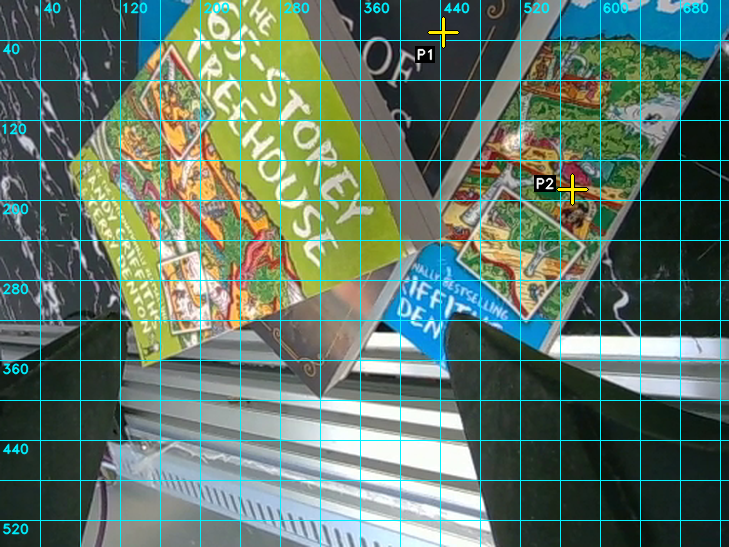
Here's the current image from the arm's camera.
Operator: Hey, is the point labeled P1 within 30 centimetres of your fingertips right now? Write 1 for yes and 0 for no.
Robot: 1
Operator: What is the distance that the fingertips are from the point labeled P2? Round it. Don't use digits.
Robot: Twelve centimetres.
